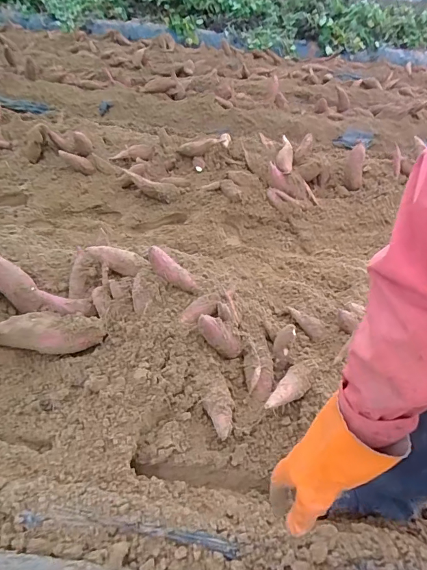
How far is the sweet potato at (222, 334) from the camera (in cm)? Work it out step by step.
Edge pixels: (199, 316), (239, 356)
Real span ≈ 11.9 cm
Span in pixels = √((239 − 199)² + (356 − 316)²) = 57 px
Focal length ≈ 390 px
Depth = focal length × real span / span in pixels = 390 × 11.9 / 57 = 81.4 cm
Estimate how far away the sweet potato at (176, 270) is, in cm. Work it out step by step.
Edge pixels: (148, 251), (197, 293)
Real span ≈ 14.7 cm
Span in pixels = √((197 − 148)² + (293 − 251)²) = 65 px
Depth = focal length × real span / span in pixels = 390 × 14.7 / 65 = 88.2 cm
